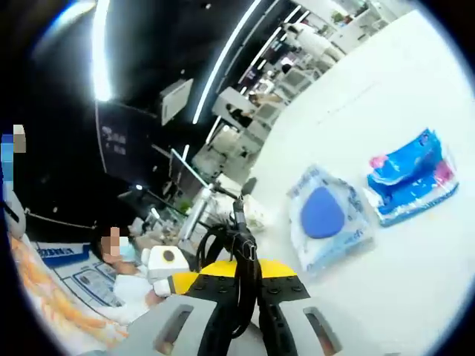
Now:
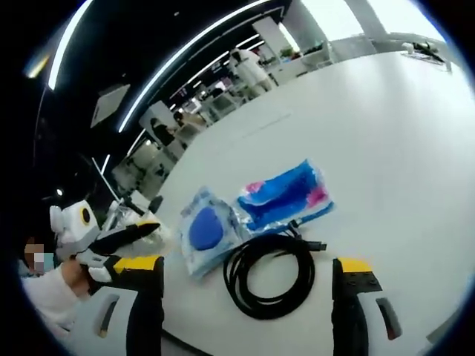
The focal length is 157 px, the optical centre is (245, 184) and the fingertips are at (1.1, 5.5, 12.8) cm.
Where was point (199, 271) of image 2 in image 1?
[317, 264]
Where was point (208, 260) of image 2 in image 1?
[327, 252]
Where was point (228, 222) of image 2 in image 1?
[352, 205]
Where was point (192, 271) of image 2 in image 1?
[307, 263]
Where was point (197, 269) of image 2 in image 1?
[314, 262]
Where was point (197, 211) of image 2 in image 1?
[308, 192]
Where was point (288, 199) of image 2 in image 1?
[416, 176]
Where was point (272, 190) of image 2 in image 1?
[401, 166]
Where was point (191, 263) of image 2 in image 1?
[304, 254]
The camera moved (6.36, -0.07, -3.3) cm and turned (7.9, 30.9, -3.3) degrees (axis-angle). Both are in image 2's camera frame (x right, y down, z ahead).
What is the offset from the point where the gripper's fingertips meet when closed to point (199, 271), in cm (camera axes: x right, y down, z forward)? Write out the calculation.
Same point in image 1: (317, 264)
Lens distortion: too large to triangulate
Depth: about 21.8 cm
Right of the camera: about -7.3 cm
Down from the camera: about 13.9 cm
From the fingertips = (right, down, depth) - fingertips = (-7.3, 13.9, 21.8) - (1.1, 5.5, 12.8) = (-8.4, 8.4, 9.0) cm
Between the fingers? no
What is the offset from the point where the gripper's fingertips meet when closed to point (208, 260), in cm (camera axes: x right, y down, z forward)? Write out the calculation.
Same point in image 1: (327, 252)
Lens distortion: too large to triangulate
Depth: about 21.9 cm
Right of the camera: about -5.7 cm
Down from the camera: about 11.8 cm
From the fingertips = (right, down, depth) - fingertips = (-5.7, 11.8, 21.9) - (1.1, 5.5, 12.8) = (-6.8, 6.3, 9.1) cm
Between the fingers? no
